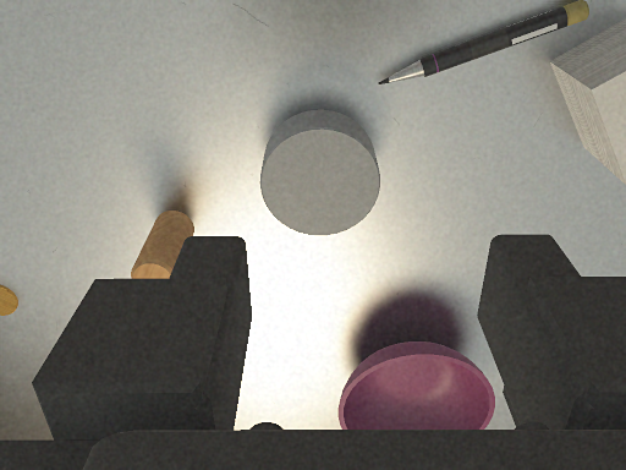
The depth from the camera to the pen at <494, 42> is 219 mm.
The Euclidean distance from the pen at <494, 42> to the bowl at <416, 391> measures 208 mm.
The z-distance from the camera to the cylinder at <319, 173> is 232 mm.
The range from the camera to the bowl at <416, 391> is 332 mm.
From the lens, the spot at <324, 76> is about 234 mm away.
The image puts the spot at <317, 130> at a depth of 222 mm.
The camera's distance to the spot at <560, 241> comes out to 279 mm.
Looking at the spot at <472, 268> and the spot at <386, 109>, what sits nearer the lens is the spot at <386, 109>.
